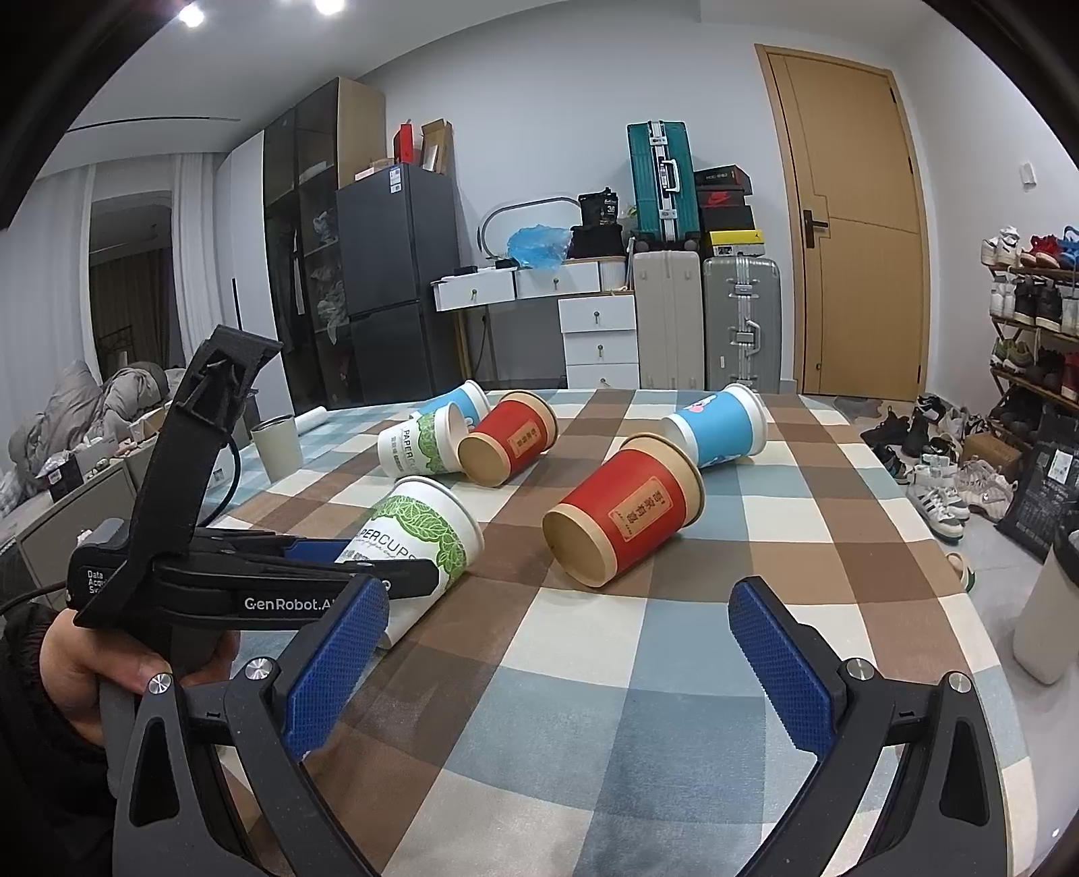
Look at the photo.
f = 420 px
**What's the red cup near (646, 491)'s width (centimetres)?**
6.0 cm

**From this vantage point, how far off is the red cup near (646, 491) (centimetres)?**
23.7 cm

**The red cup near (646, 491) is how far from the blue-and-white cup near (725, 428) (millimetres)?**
153 mm

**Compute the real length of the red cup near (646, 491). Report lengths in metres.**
0.104 m

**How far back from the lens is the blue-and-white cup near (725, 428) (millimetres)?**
346 mm

